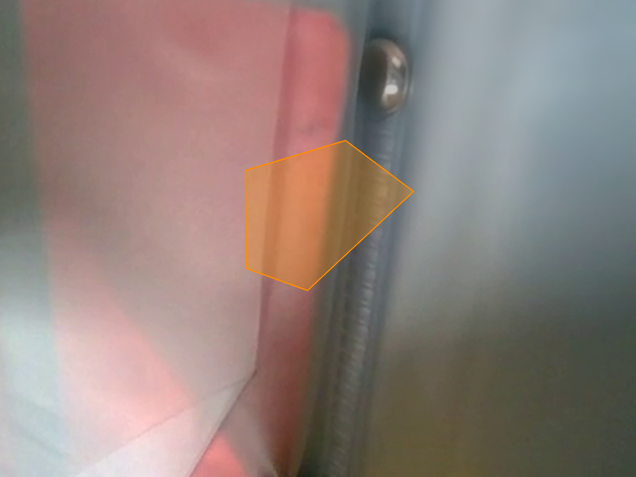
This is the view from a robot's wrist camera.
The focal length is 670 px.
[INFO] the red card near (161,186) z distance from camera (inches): 3.0
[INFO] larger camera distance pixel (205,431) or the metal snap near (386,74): pixel (205,431)
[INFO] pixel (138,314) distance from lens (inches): 3.3
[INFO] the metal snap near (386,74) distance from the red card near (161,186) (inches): 1.2
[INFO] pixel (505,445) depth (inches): 2.7
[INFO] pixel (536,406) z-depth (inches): 2.6
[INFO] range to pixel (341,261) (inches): 2.8
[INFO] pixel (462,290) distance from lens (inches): 2.6
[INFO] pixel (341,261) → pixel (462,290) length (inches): 0.5
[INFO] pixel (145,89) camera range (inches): 2.9
